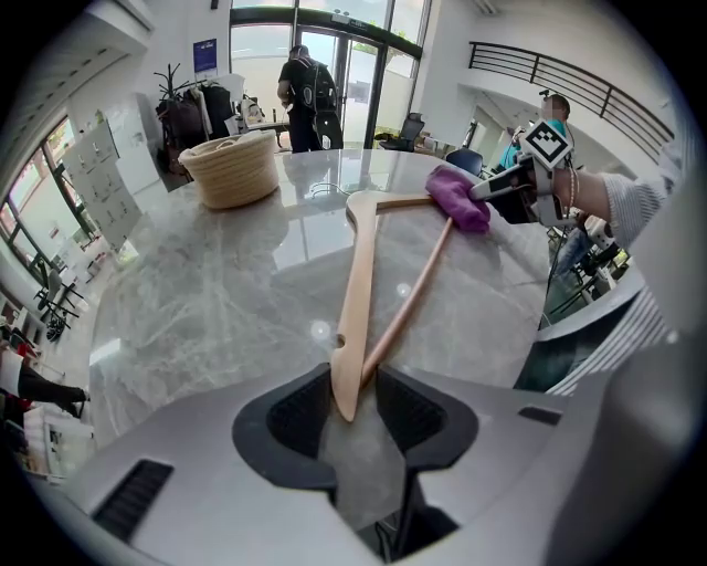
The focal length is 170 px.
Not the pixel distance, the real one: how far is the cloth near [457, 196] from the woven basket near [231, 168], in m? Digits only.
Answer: 0.343
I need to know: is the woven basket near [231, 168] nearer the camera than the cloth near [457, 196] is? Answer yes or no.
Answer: Yes
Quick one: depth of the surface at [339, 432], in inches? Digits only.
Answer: 3.4
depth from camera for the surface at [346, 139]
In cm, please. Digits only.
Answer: 267.8
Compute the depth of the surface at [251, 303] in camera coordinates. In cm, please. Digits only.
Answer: 12.9
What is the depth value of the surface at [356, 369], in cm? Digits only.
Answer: 10.3
